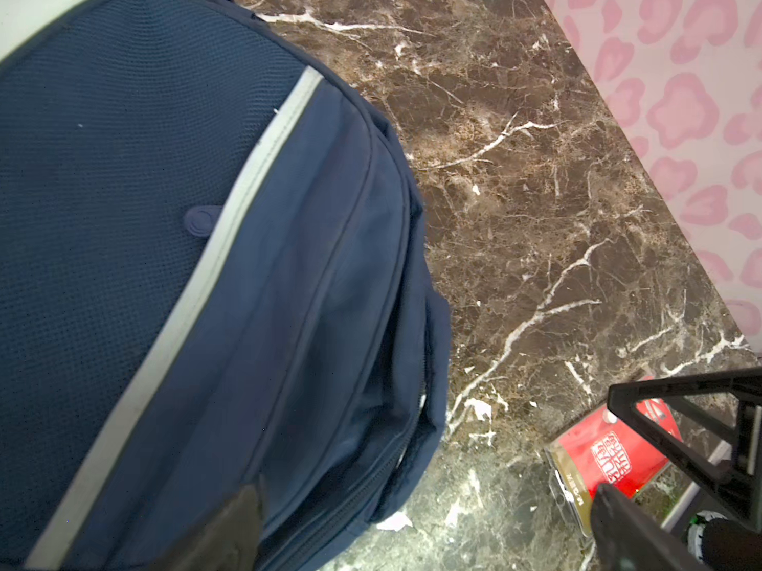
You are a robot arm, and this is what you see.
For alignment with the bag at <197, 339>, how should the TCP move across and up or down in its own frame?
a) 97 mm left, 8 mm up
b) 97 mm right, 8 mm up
a
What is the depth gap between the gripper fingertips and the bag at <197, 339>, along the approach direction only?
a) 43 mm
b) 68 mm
b
